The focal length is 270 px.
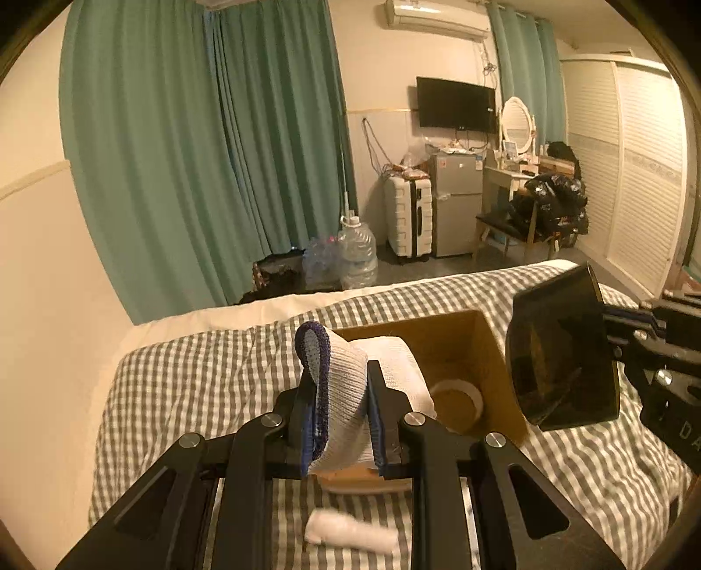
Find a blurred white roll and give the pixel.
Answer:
(351, 531)

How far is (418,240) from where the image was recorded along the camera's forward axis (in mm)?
1864

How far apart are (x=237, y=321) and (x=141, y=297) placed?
0.53 m

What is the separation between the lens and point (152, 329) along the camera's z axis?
0.65 m

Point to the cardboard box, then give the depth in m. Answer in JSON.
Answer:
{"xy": [482, 347], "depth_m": 0.314}

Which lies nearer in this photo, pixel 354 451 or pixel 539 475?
pixel 539 475

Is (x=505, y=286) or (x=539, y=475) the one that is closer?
(x=539, y=475)

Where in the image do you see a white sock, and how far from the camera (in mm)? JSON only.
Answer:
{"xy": [346, 390], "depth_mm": 99}

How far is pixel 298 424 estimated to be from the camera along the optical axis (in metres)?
0.07

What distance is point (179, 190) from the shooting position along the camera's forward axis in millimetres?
1050

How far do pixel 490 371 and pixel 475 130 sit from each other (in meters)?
2.19

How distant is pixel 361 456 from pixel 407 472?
0.173 ft

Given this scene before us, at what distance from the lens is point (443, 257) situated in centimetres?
196.8

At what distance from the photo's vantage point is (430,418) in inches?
2.95

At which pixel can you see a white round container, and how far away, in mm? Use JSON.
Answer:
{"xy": [460, 395], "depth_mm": 336}

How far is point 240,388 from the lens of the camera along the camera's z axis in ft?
1.32

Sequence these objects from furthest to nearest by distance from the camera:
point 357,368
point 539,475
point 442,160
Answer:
1. point 442,160
2. point 357,368
3. point 539,475

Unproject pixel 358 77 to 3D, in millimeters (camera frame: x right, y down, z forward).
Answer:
(142, -1648, 1534)

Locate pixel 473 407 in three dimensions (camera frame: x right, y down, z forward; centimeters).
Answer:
(18.2, 15.0, 31.3)

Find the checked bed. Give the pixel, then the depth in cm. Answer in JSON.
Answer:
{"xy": [184, 377], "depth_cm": 38.3}

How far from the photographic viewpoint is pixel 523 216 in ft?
4.38

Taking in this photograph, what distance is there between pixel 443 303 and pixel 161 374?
517 millimetres
